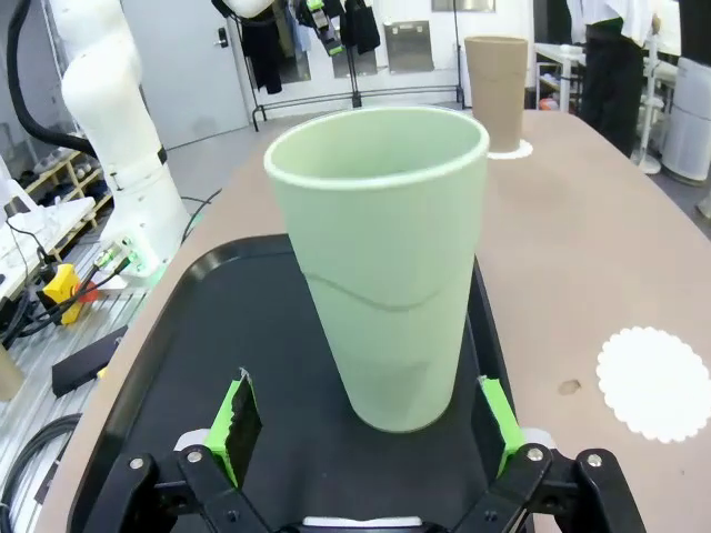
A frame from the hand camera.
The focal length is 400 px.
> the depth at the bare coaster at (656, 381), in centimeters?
Approx. 21.3 cm.
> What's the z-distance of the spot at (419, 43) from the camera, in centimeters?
Approx. 330.9 cm.
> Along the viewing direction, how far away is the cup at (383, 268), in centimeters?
Approx. 13.7 cm.
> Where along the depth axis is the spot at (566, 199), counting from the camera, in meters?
Approx. 0.403 m.
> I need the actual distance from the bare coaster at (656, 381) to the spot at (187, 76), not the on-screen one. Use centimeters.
Approx. 427.2 cm.
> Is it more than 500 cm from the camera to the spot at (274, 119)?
No.
